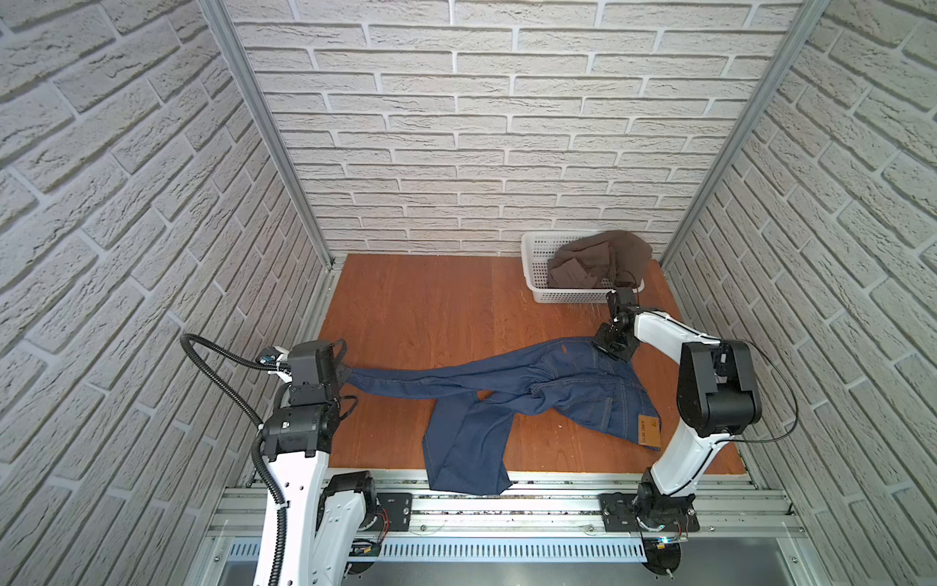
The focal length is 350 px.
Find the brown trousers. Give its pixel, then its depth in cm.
(607, 259), 113.2 cm
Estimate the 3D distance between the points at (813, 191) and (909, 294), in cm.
26.9
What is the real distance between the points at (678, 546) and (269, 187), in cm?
127.1
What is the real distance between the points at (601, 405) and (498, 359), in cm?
29.4
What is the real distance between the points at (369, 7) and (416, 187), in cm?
43.1
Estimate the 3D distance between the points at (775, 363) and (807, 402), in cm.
10.3
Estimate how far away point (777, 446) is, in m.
0.809
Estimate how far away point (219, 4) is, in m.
0.708
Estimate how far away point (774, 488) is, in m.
0.817
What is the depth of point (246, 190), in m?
0.836
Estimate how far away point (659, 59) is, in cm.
80.5
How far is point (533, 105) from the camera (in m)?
0.884
